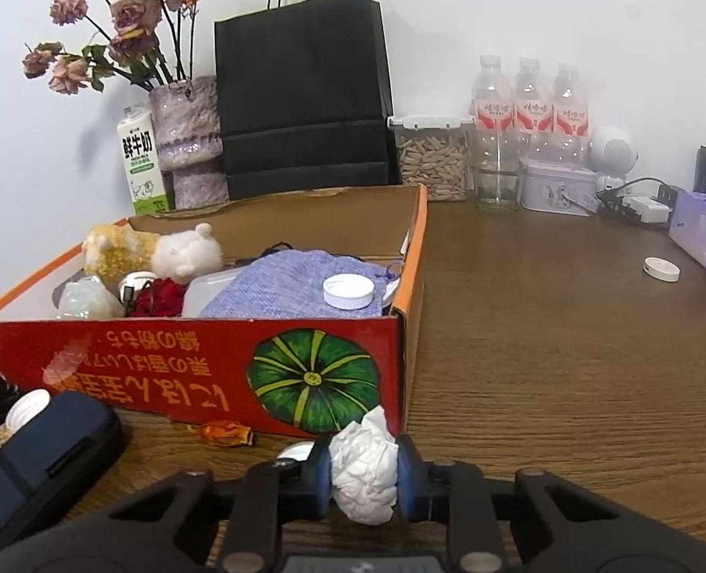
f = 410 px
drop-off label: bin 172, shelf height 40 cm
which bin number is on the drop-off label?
The label says bin 172.
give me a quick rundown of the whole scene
The gripper is holding a crumpled piece of white paper or tissue in front of an open cardboard box with soft toys and a folded cloth in it. Behind the box are a vase of dried flowers, a milk carton, a paper bag, a tub of snacks and some plastic bottles. A few round lids and a wrapped sweet are lying around.
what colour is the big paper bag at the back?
black
distance camera the crumpled white tissue at x=366, y=472
Report lengths in cm.
11.1 cm
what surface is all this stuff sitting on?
It's on a brown wood-grain tabletop.
